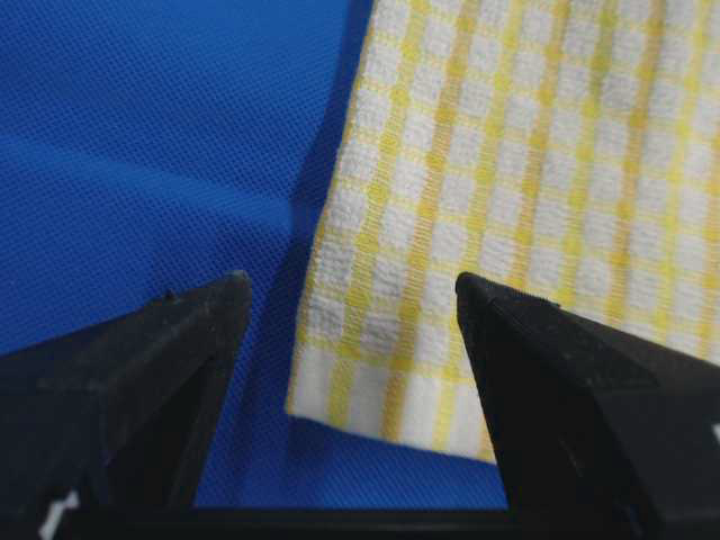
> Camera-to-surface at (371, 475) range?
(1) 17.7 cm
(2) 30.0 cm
1
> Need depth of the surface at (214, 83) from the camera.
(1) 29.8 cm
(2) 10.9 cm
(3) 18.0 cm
3
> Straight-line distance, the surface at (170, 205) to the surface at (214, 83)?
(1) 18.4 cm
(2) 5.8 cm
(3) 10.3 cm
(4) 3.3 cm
4
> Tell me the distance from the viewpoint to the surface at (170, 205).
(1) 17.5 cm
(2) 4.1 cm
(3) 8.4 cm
1
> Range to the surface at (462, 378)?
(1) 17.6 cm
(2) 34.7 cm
1
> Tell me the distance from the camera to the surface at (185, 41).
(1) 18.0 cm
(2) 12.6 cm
1
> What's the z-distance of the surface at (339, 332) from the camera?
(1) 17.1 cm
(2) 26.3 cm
1
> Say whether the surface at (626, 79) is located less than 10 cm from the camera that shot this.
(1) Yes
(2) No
2
